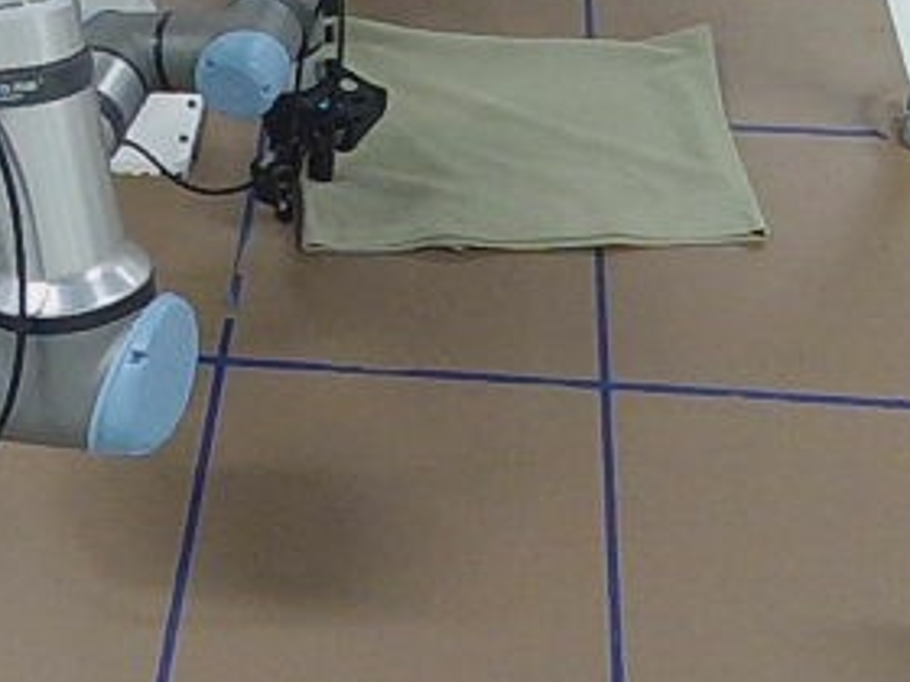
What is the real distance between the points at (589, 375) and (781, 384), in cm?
19.6
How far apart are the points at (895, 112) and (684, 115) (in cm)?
25.3
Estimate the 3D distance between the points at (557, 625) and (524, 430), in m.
0.212
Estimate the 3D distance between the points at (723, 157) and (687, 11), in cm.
29.0
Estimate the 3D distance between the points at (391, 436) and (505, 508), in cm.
13.5
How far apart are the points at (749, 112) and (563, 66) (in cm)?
23.4
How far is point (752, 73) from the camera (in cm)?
151.9
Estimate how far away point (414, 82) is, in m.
1.465
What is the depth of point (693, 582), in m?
1.108
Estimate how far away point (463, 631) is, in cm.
107.7
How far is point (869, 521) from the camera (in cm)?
114.2
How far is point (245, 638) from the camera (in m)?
1.071
